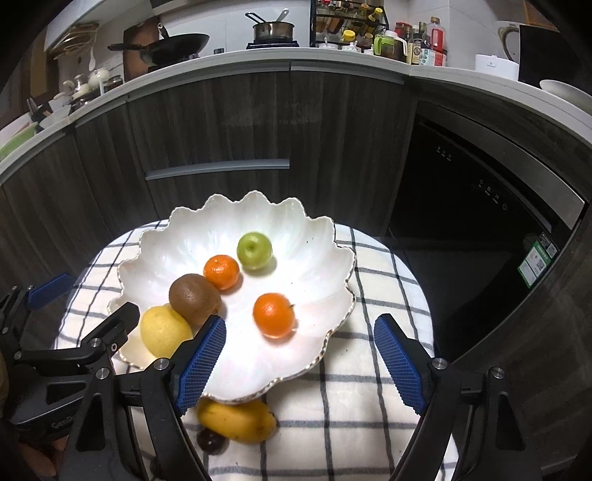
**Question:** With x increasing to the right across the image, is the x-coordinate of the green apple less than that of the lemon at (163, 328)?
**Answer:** No

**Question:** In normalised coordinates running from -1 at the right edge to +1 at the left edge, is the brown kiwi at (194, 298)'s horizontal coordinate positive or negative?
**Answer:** Positive

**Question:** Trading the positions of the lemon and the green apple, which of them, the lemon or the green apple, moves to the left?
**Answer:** The green apple

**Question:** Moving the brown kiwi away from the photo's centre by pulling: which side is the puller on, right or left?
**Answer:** Left

